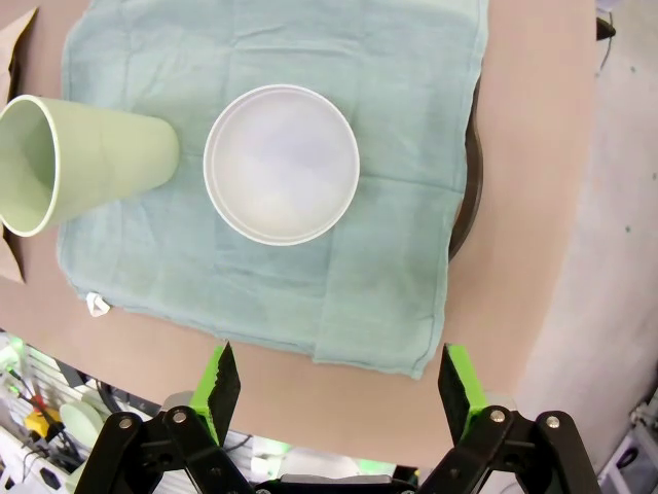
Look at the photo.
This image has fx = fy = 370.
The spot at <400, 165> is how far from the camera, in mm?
About 291 millimeters.

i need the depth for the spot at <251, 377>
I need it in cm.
About 37.1 centimeters.

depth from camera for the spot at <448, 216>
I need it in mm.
About 283 millimeters.

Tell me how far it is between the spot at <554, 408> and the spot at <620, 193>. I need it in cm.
About 90.9 centimeters.

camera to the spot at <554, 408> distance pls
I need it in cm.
About 130.3 centimeters.

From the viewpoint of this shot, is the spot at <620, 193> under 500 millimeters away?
No.

